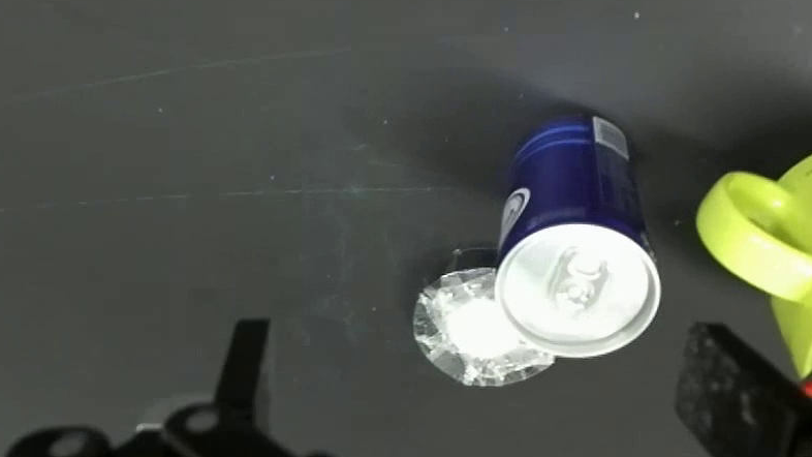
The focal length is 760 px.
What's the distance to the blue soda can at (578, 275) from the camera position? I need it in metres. Approx. 0.252 m
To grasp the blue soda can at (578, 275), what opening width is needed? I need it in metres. Approx. 0.050 m
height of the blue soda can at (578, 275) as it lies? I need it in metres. Approx. 0.105 m
